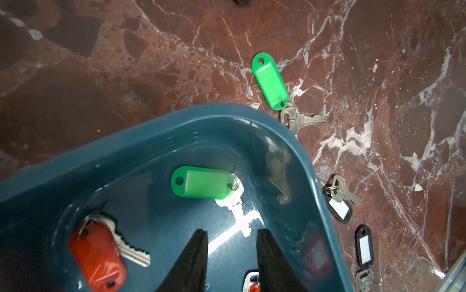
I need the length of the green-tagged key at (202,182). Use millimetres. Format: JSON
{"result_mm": 52}

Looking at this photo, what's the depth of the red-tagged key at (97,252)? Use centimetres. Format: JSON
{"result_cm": 10.6}

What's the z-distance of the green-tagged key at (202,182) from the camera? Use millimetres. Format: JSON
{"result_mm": 123}

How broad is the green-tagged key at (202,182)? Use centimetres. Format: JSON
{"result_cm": 2.3}

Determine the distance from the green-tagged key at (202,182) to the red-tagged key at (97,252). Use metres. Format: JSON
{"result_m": 0.078}

